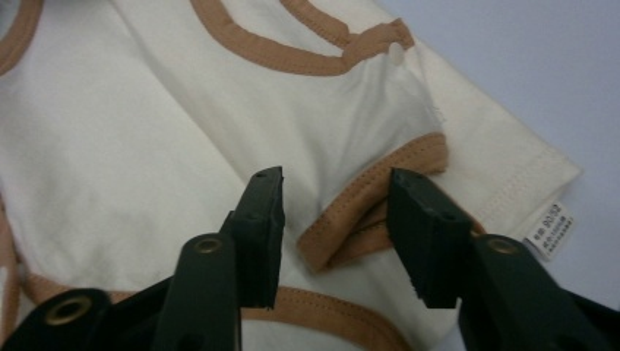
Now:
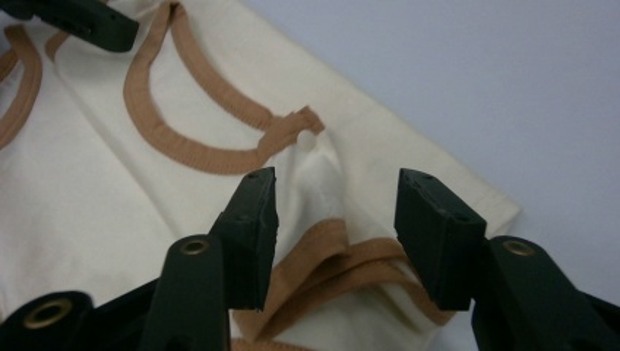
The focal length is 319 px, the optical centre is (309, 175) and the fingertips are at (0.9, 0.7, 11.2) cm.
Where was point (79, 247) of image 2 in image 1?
[98, 182]
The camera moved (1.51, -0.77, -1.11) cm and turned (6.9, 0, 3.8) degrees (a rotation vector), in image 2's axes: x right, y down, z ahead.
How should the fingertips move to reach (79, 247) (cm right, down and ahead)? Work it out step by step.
In image 1: (98, 182)
Lens distortion: small
Without the rotation = (98, 182) rotated by (-6.9, 0, -3.8) degrees = (98, 235)
Disparity in x = 98 − 79 = 19 px
Pixels from centre = 98 − 309 = -211 px
Depth = (focal length × move right − pixels from centre × move ahead) ÷ disparity = (319 × 1.51 − (-211) × (-1.11)) ÷ 19 = (481.69 − 234.21) ÷ 19 = 247.48 ÷ 19 = 13.0 cm
Right of the camera = (x − centre x) × depth ÷ focal length = (79 − 309) × 13.0 ÷ 319 = -9.4 cm
Down from the camera = (y − centre y) × depth ÷ focal length = (247 − 175) × 13.0 ÷ 319 = 2.9 cm
Offset = (right, down, depth) − fingertips = (-9.4, 2.9, 13.0) − (0.9, 0.7, 11.2) = (-10.3, 2.2, 1.8) cm
Between the fingers? no
